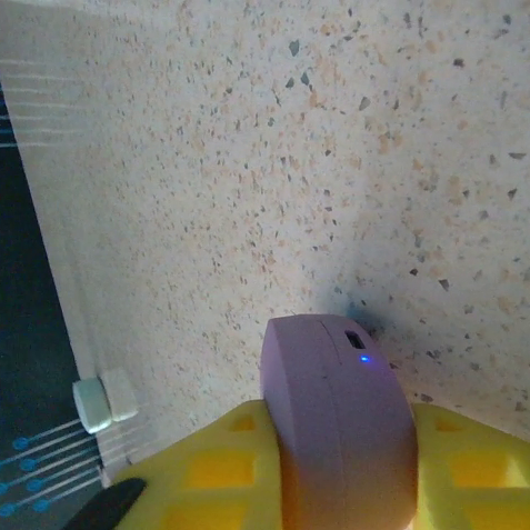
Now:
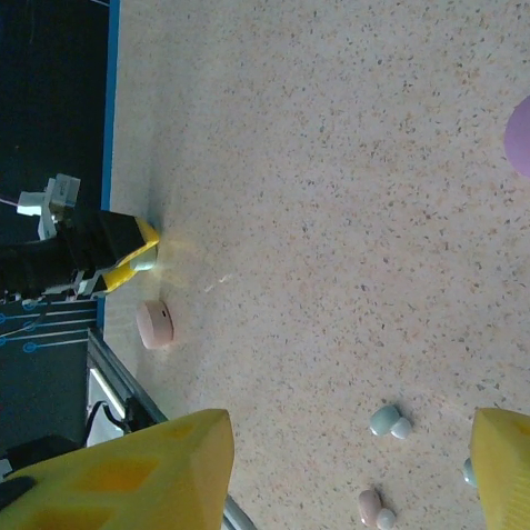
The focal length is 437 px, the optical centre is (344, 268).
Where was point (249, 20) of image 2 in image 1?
[87, 168]
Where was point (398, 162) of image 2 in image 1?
[239, 366]
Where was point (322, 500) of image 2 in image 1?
out of view
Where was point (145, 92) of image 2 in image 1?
[56, 238]
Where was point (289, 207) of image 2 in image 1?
[174, 392]
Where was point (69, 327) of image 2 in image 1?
[76, 471]
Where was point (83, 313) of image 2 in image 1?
[87, 453]
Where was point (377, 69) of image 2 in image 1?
[186, 238]
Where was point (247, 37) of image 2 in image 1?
[91, 187]
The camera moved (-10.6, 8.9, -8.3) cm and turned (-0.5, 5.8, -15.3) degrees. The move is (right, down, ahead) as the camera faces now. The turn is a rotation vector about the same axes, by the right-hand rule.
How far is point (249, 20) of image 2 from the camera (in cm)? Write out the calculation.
Match in image 1: (87, 168)
Lens distortion: small
Corrected for the turn = (87, 168) rotated by (0.5, -5.8, 15.3) degrees = (63, 83)
Disparity in x = 63 - 249 = -186 px
Pixels from centre = 63 - 344 = -281 px
Depth = (focal length × move right - pixels from centre × move ahead) / disparity = (437 × (-10.6) - (-281) × (-8.3)) / (-186) = (-4632.2 - 2332.3) / (-186) = -6964.5 / (-186) = 37.4 cm
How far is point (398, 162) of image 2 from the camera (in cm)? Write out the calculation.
Match in image 1: (239, 366)
Lens distortion: small
Corrected for the turn = (239, 366) rotated by (0.5, -5.8, 15.3) degrees = (169, 327)
Disparity in x = 169 - 398 = -229 px
Pixels from centre = 169 - 344 = -175 px
Depth = (focal length × move right - pixels from centre × move ahead) / disparity = (437 × (-10.6) - (-175) × (-8.3)) / (-229) = (-4632.2 - 1452.5) / (-229) = -6084.7 / (-229) = 26.6 cm
